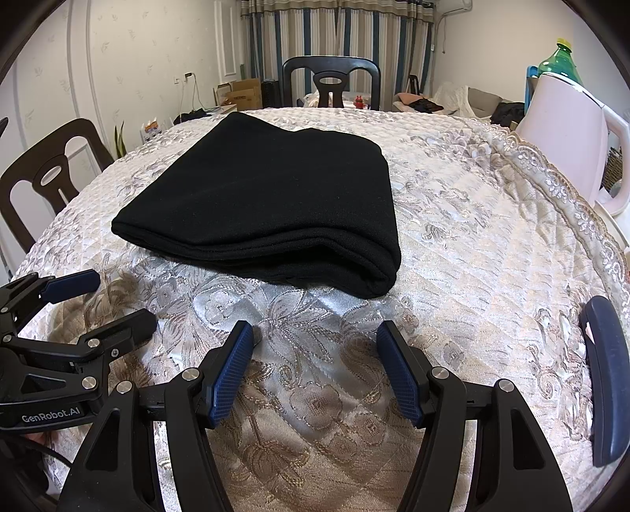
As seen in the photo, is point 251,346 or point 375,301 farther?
point 375,301

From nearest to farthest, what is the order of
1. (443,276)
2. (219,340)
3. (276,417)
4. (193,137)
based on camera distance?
(276,417), (219,340), (443,276), (193,137)

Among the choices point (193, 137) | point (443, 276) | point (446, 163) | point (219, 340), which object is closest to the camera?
point (219, 340)

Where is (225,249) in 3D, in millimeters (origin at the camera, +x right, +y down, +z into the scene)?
(-46, -8, 125)

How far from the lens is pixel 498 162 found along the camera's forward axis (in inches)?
9.22

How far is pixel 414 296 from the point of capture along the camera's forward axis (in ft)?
0.430

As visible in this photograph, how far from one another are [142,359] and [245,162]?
176mm

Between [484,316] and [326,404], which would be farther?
[484,316]

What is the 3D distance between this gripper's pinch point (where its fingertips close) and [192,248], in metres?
0.084

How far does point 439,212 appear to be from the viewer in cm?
18.9

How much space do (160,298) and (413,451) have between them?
0.530 ft

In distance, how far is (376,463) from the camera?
72 millimetres

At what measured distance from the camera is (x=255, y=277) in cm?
13.8

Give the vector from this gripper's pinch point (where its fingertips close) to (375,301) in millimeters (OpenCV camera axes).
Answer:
(34, -17, 1)

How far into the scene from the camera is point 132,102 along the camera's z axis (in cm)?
119.5

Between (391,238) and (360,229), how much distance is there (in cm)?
1.6

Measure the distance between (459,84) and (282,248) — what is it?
347.9 cm

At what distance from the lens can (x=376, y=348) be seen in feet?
0.364

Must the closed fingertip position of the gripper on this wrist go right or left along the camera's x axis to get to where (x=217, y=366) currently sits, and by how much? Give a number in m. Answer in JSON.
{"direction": "left", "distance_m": 0.034}

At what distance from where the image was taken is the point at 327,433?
0.275 feet

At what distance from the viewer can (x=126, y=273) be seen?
148 millimetres

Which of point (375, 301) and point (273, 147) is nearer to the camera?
point (375, 301)

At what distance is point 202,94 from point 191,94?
0.265 m

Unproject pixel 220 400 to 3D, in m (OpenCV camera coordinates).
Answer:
(-0.030, 0.044, 0.066)

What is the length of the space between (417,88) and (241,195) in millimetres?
4246

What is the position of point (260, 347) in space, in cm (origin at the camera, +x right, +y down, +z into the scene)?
(-2.5, 4.0, 11.3)

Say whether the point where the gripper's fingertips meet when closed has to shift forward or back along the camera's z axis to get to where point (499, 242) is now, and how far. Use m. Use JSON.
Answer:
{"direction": "forward", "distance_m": 0.033}
